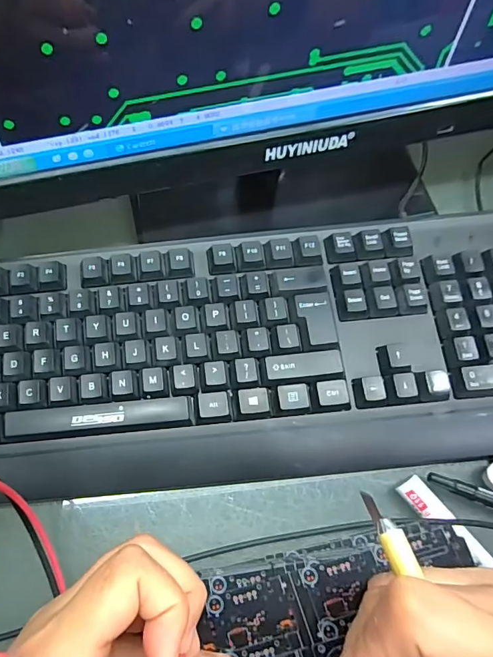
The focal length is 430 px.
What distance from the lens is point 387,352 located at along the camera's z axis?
0.286 meters

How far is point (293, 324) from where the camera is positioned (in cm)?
28.5

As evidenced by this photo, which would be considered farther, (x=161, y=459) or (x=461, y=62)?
(x=461, y=62)

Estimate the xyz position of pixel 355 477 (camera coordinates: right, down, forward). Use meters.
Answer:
(0.066, 0.098, 0.280)

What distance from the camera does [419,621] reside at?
129 mm

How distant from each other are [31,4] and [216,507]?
0.432 meters

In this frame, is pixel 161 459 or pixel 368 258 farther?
pixel 368 258

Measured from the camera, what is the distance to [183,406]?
255mm

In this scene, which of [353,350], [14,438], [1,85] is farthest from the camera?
[1,85]

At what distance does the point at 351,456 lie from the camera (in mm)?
272

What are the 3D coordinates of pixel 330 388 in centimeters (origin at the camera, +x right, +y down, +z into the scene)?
(4.8, 4.0, 27.2)

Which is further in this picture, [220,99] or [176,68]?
[176,68]

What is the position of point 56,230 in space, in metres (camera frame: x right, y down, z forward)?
(-0.170, -0.083, 0.373)

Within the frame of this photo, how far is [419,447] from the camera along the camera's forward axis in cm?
27.9

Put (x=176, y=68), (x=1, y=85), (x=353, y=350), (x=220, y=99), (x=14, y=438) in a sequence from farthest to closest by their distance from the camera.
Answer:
(x=176, y=68) > (x=1, y=85) > (x=353, y=350) > (x=220, y=99) > (x=14, y=438)

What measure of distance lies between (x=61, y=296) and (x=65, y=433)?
0.091m

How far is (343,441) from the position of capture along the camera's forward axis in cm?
27.2

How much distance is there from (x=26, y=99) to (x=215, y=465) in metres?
0.367

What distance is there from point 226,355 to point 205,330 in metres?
0.021

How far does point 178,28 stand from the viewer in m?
0.447

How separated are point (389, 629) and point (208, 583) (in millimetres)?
92

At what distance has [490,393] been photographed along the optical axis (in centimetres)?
28.7

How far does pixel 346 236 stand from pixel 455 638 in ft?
0.777
